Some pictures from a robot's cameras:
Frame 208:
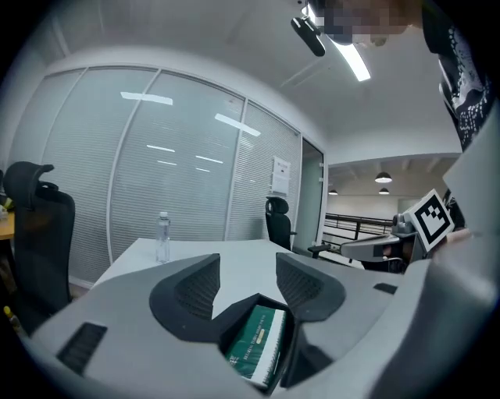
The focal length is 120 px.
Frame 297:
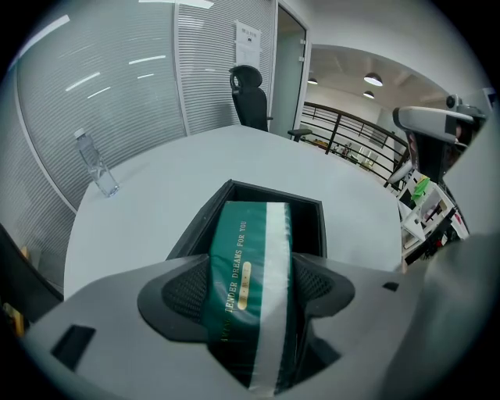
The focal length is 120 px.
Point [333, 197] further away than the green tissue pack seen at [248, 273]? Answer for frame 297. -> yep
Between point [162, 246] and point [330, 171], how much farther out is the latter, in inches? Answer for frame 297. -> approx. 7.2 inches
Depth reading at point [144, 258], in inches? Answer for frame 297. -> approx. 6.2 inches
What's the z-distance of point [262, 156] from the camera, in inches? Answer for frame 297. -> approx. 16.2 inches
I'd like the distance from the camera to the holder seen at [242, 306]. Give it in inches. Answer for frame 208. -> approx. 8.5 inches
